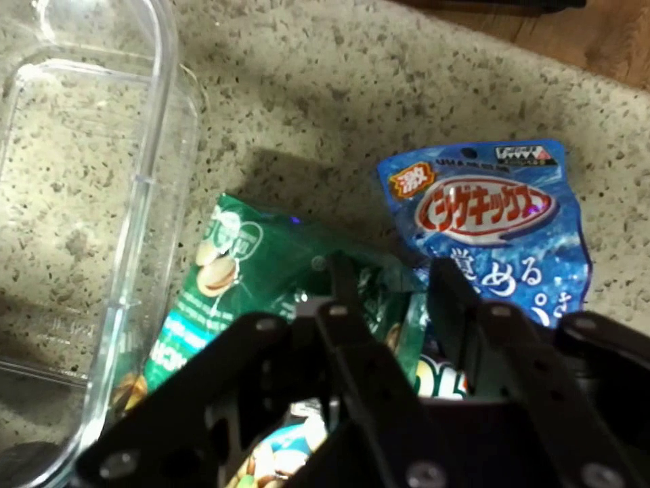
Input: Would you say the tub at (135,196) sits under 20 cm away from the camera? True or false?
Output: False.
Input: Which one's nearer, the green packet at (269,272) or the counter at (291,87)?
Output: The green packet.
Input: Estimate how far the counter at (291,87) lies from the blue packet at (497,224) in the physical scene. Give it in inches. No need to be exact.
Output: About 4 in.
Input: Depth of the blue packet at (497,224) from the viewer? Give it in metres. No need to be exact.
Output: About 0.21 m.
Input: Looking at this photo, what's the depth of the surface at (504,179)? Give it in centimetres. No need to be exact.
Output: About 21 cm.
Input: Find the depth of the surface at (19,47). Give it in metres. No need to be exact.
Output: About 0.24 m.
